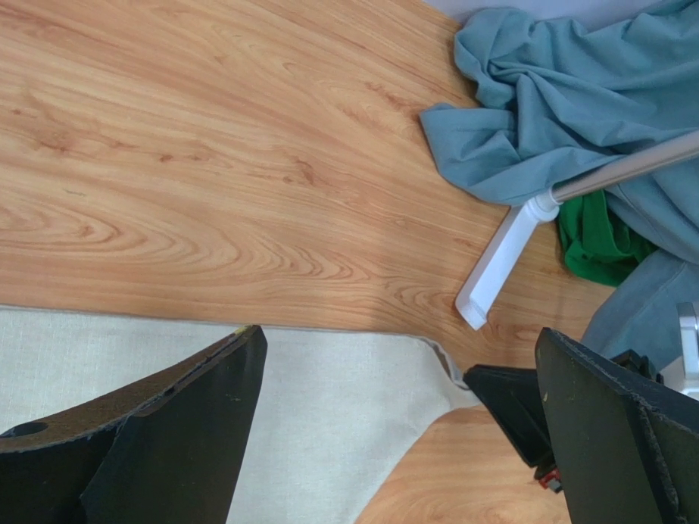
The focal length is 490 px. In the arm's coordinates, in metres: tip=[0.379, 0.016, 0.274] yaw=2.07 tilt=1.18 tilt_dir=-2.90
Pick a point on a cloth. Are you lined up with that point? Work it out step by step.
Cloth: pixel (10, 364)
Going straight down, the gripper lands at: (212, 368)
Gap right in the image ≈ -0.121 m
Gap up in the image ≈ -0.002 m
Image right, in the arm's axes = (cos(yaw), sin(yaw)) = (cos(2.07), sin(2.07)) = (-0.479, 0.878)
Image up, in the arm's axes = (-sin(yaw), cos(yaw)) = (-0.878, -0.479)
Move = gap right × image right + gap up × image up = -0.121 × (-0.479, 0.878) + (-0.002) × (-0.878, -0.479) = (0.060, -0.105) m
Goal = tip + move = (0.379, 0.016) + (0.060, -0.105) = (0.439, -0.089) m
Distance to move = √(0.060² + (-0.105)²) = 0.121 m
Lined up (within 0.02 m)? 0.121 ≥ 0.02, so no
